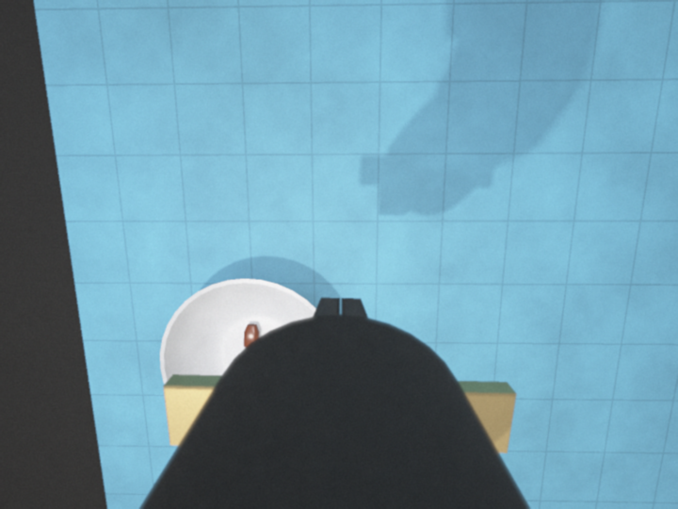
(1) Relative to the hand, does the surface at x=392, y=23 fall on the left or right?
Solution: right
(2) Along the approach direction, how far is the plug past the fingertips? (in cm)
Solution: 10.5 cm
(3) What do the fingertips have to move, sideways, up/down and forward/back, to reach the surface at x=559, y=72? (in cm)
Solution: right 16.2 cm; up 13.8 cm; forward 12.5 cm
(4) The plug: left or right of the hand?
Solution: left
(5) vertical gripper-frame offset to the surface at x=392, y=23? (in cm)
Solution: up 17.2 cm
